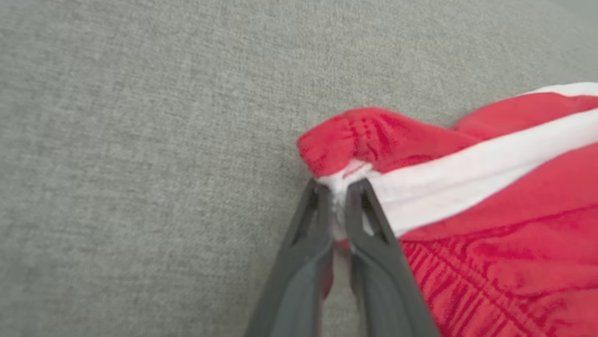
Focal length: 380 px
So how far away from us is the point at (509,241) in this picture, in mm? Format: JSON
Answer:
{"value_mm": 125}
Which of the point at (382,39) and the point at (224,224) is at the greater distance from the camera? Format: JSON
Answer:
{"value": "point at (382,39)"}
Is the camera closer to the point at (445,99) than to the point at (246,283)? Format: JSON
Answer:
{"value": false}
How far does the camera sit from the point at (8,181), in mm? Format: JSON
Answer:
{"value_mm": 99}
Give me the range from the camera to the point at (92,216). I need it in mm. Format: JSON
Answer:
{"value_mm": 101}
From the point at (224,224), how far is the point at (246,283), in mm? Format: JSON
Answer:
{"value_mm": 17}
